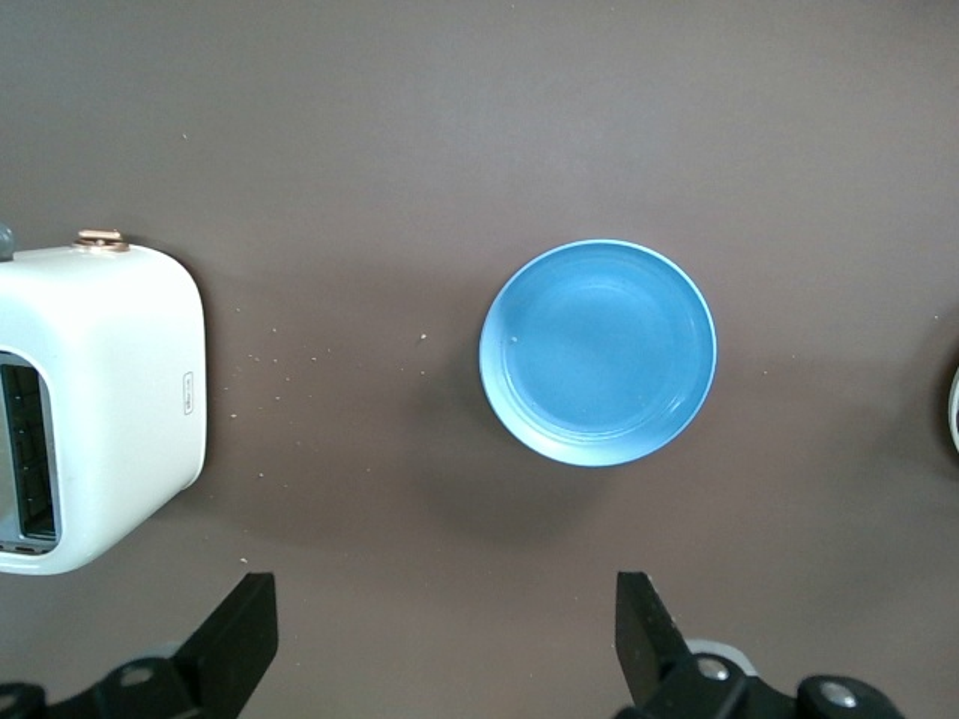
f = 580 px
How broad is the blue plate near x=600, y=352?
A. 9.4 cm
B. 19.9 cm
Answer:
B
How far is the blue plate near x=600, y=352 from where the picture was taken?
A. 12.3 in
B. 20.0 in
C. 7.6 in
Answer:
B
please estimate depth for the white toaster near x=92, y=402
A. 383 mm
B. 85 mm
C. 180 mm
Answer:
A
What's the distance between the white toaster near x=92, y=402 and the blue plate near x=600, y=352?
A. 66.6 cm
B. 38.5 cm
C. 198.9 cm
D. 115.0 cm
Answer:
B
